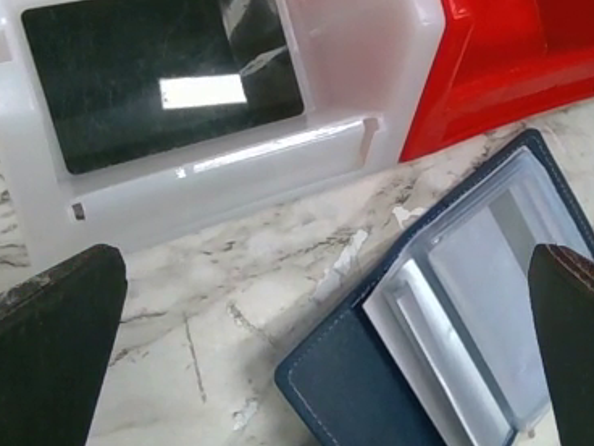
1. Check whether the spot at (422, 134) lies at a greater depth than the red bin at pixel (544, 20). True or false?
False.
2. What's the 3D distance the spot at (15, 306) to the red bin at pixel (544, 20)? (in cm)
Approx. 26.4 centimeters.
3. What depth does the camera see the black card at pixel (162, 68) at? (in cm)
Approx. 23.7 centimeters.
